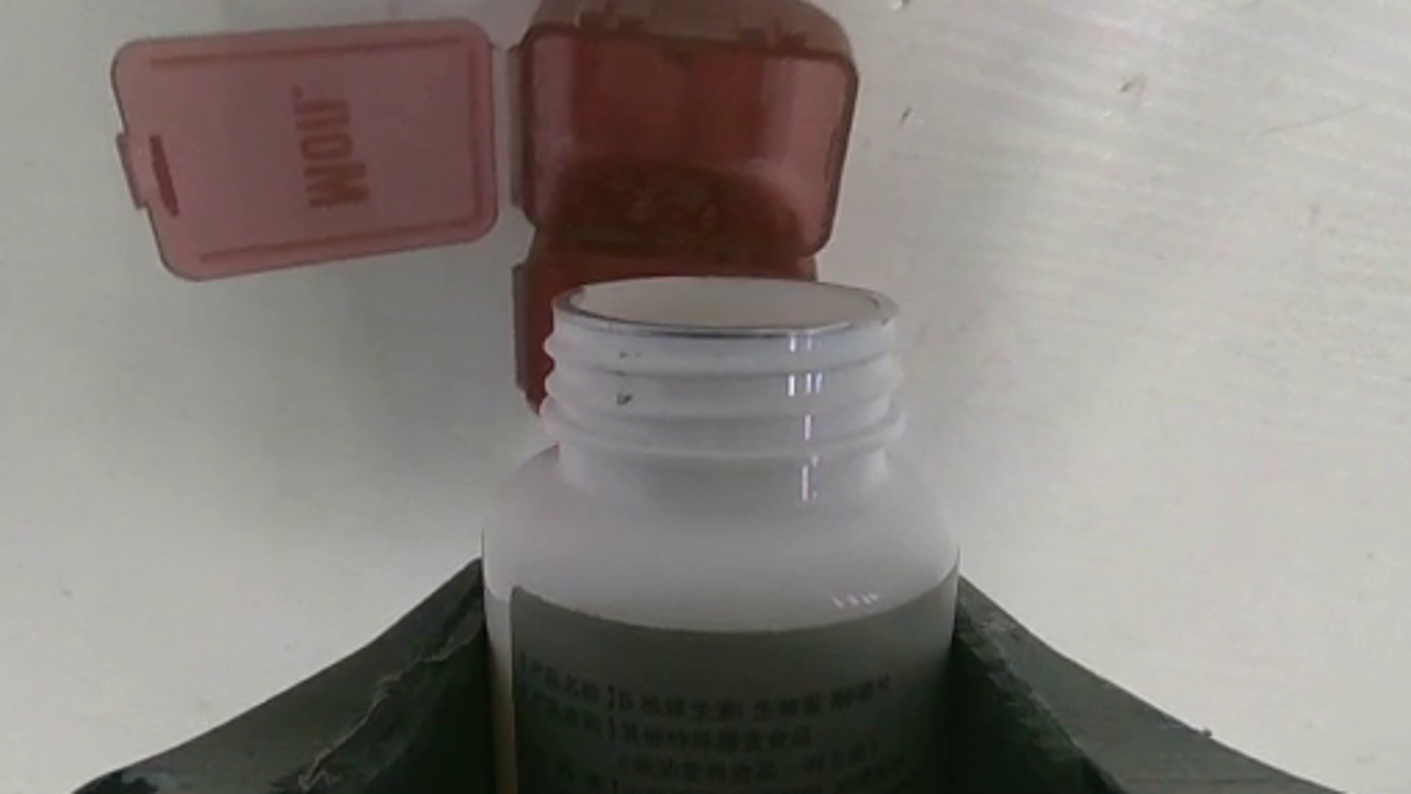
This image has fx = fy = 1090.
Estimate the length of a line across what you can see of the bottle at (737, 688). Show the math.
Physical span ≈ 4.6 cm
Edges: (493, 688), (942, 688)
Span in the image = 942 − 493 = 449 px
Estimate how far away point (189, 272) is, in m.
0.12
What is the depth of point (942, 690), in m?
0.12
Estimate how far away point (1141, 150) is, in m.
0.15
